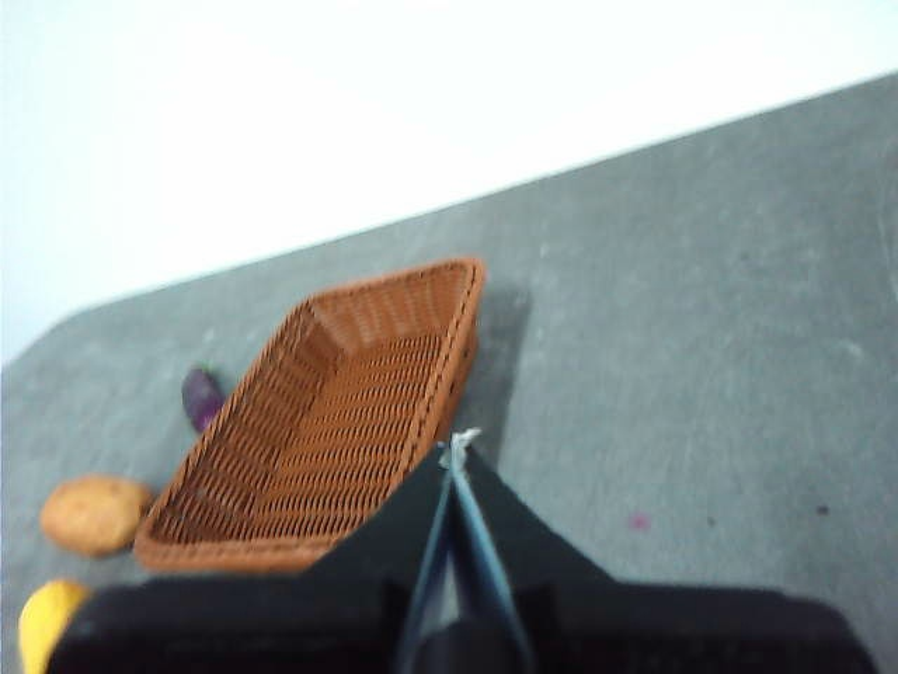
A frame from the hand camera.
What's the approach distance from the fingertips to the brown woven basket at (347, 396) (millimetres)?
356

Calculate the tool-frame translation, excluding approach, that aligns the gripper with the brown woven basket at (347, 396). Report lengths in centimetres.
9.3 to the left, 16.5 down

